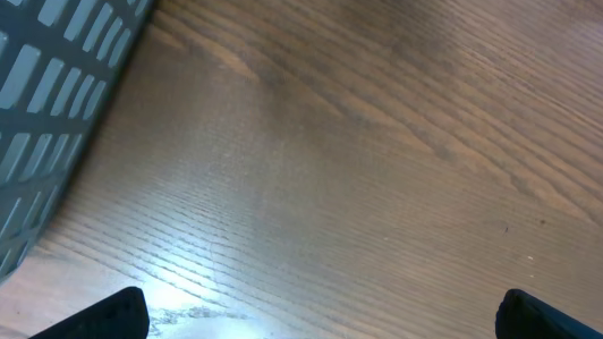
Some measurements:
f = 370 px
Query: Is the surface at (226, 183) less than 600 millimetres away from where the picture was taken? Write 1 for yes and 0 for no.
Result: 1
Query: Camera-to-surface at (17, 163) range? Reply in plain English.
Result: 189 millimetres, roughly.
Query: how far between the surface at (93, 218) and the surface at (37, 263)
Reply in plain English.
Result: approx 51 millimetres
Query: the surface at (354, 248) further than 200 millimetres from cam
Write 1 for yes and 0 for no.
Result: 1
